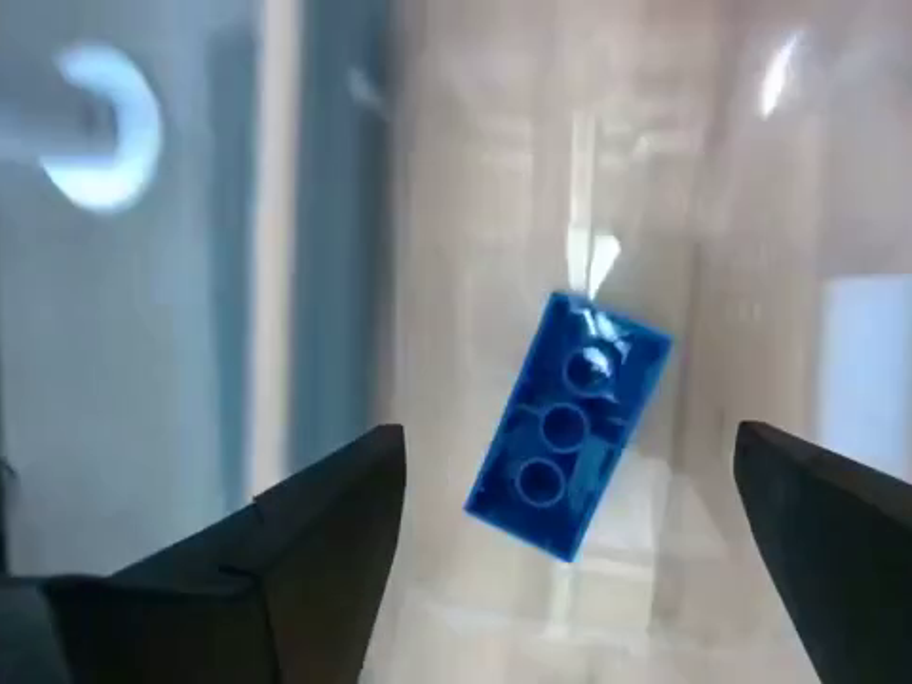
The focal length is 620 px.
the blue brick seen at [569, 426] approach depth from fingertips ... 0.046 m.
